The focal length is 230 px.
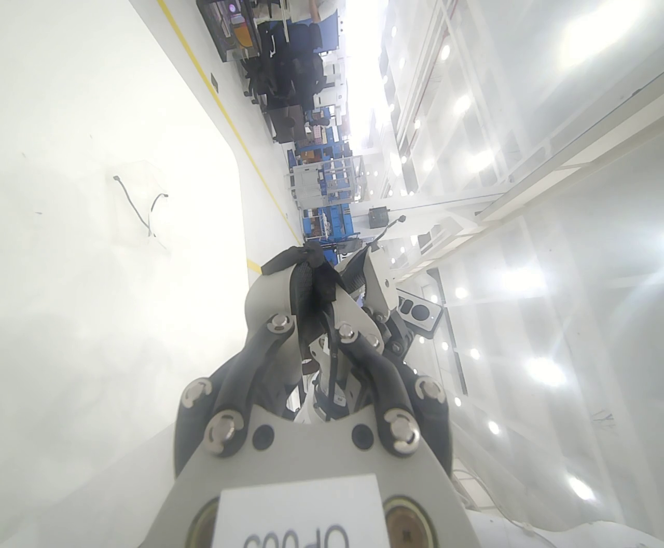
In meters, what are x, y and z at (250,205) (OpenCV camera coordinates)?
(-0.797, -0.775, 2.671)

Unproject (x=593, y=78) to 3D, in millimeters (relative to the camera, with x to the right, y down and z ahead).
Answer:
(3736, -2640, 3154)

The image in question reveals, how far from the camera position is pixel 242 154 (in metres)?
2.672

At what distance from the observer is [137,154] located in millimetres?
314

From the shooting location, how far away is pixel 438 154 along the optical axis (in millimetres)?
5900

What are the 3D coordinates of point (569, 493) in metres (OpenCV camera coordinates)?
(4.153, 3.674, 3.840)

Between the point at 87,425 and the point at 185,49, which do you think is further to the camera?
the point at 185,49

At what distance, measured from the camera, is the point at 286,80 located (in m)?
3.294

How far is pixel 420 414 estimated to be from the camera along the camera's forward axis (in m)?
0.069

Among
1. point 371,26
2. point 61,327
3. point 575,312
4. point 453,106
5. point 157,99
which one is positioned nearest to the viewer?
point 61,327

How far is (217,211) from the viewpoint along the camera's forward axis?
0.518 m

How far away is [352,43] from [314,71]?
7.847 ft

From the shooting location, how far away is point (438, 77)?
5.316 meters

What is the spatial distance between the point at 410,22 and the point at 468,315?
681.5cm

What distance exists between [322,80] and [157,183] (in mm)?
4278

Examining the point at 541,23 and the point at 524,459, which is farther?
the point at 524,459

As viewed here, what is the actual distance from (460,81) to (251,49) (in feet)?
15.680

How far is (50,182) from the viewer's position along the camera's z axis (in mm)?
210

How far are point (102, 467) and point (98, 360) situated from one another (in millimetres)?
99

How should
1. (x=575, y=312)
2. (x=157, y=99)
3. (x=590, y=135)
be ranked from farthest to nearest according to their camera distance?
(x=575, y=312) > (x=590, y=135) > (x=157, y=99)

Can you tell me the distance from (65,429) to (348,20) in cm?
640.8

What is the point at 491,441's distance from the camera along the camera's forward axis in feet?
16.992

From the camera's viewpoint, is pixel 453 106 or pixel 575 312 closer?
pixel 575 312
